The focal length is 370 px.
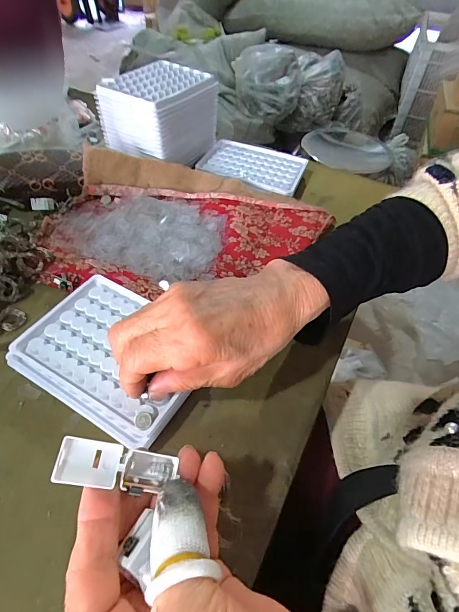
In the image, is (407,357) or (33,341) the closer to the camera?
(33,341)

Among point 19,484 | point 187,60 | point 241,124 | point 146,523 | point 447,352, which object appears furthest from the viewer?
point 187,60

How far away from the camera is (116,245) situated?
37.6 centimetres

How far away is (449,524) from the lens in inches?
6.90

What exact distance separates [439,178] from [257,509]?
0.934ft

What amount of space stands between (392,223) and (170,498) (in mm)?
247

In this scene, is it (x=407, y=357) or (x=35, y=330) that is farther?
(x=407, y=357)

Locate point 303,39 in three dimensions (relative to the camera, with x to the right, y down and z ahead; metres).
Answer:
(0.472, -1.706, 2.376)

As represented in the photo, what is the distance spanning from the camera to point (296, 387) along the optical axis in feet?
0.973

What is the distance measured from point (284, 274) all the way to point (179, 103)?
287 millimetres

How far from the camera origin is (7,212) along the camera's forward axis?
42.2 cm

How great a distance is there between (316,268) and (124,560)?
19.6cm

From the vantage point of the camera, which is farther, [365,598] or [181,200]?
[181,200]

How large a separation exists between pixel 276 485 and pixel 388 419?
0.522 feet

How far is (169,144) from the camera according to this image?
439 millimetres

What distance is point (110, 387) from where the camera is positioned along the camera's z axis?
10.37 inches

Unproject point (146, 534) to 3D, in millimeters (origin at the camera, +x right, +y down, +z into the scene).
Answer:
(-38, 105, 171)

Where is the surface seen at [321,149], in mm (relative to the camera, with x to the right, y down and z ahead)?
(278, -474, 1125)

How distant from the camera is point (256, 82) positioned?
1.393 metres

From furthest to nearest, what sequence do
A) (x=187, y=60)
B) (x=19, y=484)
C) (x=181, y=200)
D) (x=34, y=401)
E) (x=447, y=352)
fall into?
(x=187, y=60), (x=447, y=352), (x=181, y=200), (x=34, y=401), (x=19, y=484)

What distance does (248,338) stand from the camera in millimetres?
223

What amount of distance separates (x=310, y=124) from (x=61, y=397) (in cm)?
152.7

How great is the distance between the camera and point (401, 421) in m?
0.348
